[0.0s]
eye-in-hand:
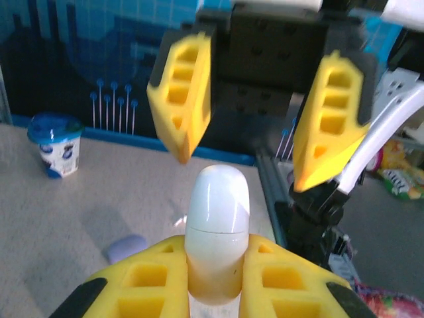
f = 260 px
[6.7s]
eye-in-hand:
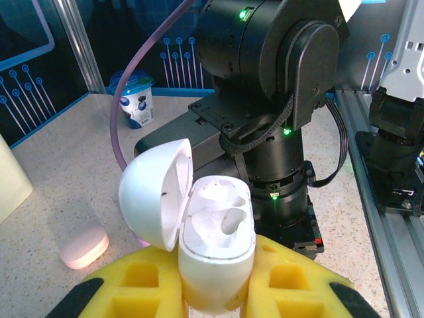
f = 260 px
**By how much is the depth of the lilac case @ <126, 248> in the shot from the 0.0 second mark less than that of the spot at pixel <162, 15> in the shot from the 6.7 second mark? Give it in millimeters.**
289 mm.

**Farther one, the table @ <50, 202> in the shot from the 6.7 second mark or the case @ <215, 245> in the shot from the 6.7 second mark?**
The table.

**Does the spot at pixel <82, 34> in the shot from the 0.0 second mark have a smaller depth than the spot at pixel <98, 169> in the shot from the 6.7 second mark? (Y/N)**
N.

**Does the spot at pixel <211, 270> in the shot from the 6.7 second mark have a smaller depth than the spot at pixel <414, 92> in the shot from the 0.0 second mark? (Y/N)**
Y.

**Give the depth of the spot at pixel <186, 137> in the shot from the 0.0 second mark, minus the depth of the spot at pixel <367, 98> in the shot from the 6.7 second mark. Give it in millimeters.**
-501 mm.

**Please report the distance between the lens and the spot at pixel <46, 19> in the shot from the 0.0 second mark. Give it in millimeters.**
599 mm.

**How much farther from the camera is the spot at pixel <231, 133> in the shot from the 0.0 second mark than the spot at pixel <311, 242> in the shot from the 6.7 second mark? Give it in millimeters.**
525 mm.

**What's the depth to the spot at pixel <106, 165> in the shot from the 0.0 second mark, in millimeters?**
591 mm.

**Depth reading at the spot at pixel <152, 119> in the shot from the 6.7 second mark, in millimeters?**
616 mm.

